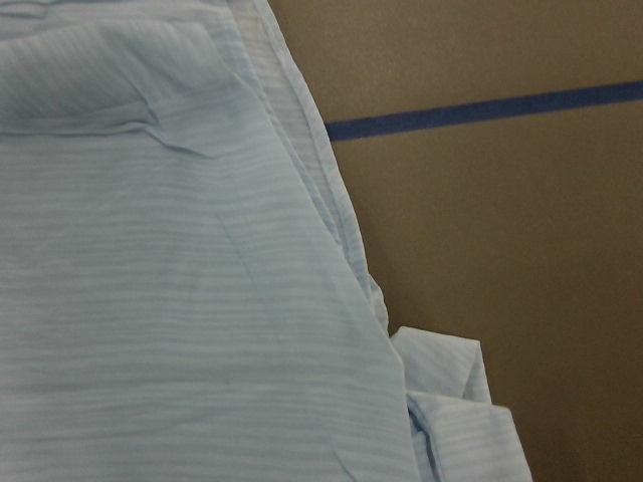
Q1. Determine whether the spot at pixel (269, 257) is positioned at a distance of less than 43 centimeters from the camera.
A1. yes

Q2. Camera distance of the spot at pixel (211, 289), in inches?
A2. 8.2

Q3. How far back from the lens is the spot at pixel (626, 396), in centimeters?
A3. 21.2

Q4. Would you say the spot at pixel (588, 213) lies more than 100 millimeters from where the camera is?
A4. yes

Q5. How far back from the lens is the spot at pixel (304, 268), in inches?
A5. 8.3

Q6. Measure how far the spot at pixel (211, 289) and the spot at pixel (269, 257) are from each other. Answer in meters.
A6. 0.030

